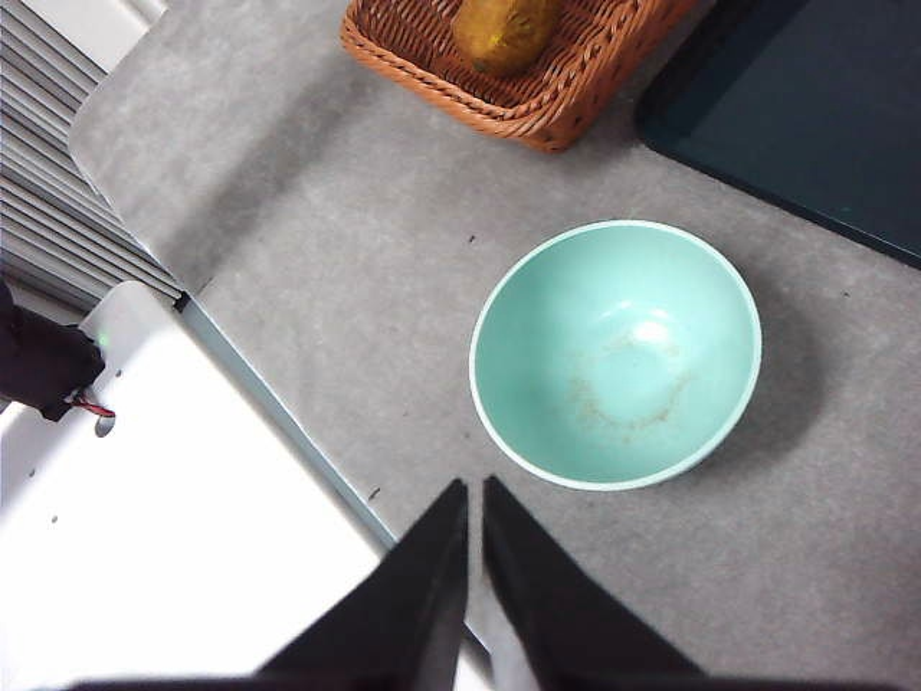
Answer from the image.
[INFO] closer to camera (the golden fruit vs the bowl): the bowl
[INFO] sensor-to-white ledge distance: 0.389 m
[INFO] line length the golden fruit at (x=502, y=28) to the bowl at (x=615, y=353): 0.205 m
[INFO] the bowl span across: 0.122 m
